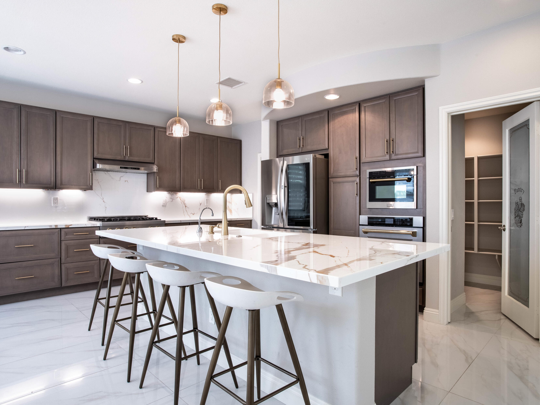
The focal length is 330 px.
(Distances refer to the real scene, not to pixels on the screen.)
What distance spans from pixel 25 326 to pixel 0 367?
86 centimetres

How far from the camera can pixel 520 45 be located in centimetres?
263

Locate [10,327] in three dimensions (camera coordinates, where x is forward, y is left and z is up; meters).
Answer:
(3.07, 2.39, -1.15)

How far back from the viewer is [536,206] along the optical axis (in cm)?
265

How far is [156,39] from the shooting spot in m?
2.97

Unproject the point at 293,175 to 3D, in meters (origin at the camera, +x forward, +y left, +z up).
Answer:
(4.29, -0.30, 0.36)

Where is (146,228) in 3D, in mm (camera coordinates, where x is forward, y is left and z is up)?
(3394, 1266, -267)

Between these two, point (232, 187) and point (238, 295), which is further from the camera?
point (232, 187)

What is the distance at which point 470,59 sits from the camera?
290 centimetres

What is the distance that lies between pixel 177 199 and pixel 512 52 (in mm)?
4672

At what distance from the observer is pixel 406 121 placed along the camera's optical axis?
3.43m

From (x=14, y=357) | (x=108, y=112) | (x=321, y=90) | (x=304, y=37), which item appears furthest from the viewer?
(x=108, y=112)

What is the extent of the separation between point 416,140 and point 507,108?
63.4 inches

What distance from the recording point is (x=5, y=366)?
7.64ft

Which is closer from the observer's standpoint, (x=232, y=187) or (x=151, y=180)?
(x=232, y=187)

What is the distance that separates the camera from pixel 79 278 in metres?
4.15

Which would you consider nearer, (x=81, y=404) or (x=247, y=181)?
(x=81, y=404)

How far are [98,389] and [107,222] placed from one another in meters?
2.59

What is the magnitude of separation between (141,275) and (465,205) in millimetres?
4360

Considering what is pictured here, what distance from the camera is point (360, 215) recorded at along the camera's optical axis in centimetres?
384

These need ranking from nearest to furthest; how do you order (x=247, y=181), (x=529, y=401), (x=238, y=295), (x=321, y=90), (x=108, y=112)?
(x=238, y=295) → (x=529, y=401) → (x=321, y=90) → (x=108, y=112) → (x=247, y=181)

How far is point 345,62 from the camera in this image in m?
3.39

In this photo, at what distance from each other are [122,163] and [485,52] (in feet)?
14.3
